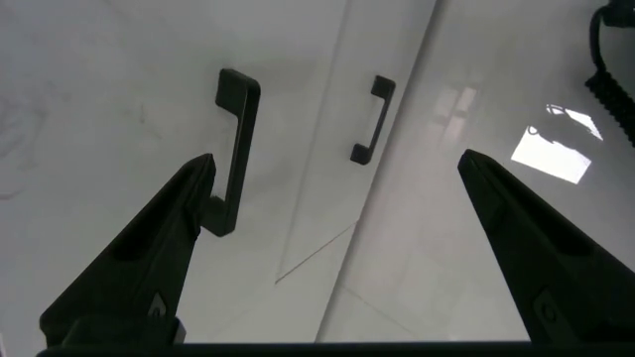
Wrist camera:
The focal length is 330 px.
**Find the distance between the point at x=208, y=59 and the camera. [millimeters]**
170 mm or so.

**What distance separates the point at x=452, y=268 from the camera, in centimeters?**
57.2 cm from the camera.

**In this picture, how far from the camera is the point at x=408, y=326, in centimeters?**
That's 65.0 cm.

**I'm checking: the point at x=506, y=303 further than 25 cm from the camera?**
Yep

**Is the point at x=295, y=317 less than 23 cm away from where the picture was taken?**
Nope

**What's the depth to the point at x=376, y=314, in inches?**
The depth is 27.0 in.

